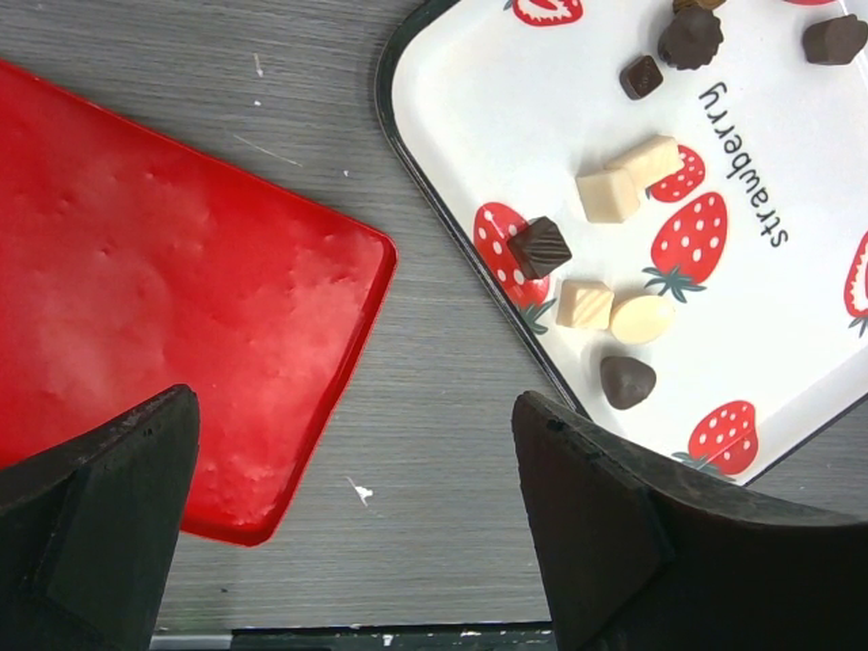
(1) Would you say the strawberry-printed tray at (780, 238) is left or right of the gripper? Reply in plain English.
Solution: With the gripper as reference, the strawberry-printed tray at (780, 238) sits to the right.
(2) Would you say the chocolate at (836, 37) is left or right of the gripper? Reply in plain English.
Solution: With the gripper as reference, the chocolate at (836, 37) sits to the right.
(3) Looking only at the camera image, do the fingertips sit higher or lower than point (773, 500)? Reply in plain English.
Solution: In the camera image, the fingertips appear higher than point (773, 500).
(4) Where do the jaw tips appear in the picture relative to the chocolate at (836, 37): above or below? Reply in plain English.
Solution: The jaw tips appear below the chocolate at (836, 37) in the picture.
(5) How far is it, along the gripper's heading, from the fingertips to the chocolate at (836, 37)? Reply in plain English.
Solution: Along the gripper's pointing direction, the chocolate at (836, 37) lies ahead of the fingertips by 23.3 cm.
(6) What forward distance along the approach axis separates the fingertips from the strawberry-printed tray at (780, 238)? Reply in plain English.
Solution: To be level with the strawberry-printed tray at (780, 238), the gripper must still advance 18.5 cm.
